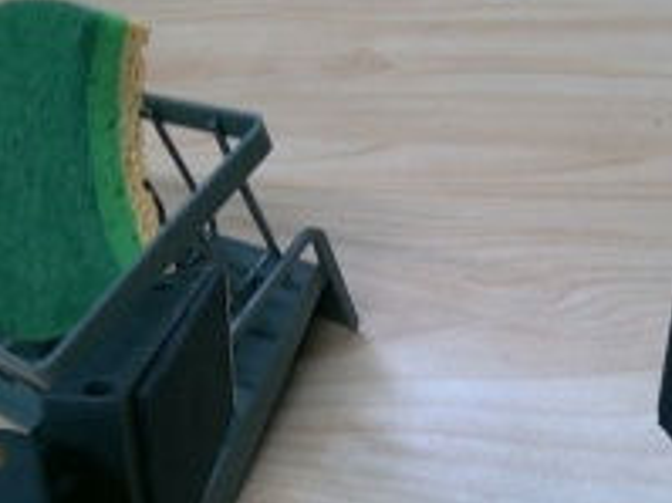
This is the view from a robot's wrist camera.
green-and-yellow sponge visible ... yes
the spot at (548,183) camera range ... 12.0 inches
